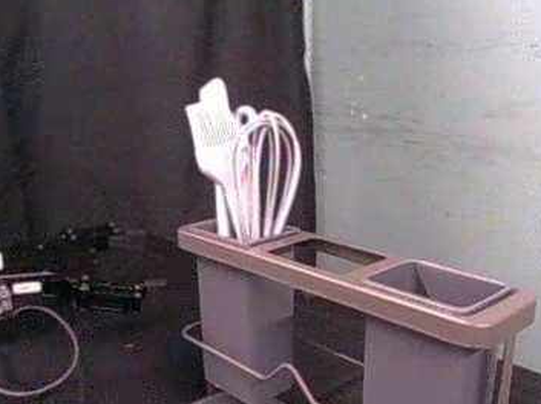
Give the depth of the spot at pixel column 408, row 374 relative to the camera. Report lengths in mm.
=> about 305 millimeters
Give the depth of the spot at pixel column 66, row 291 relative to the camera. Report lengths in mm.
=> about 482 millimeters
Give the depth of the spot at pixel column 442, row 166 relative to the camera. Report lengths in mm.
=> about 903 millimeters
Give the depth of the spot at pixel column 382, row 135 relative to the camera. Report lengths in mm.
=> about 972 millimeters
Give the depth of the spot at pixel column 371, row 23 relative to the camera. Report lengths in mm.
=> about 949 millimeters
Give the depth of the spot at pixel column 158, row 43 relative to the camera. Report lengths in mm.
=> about 938 millimeters
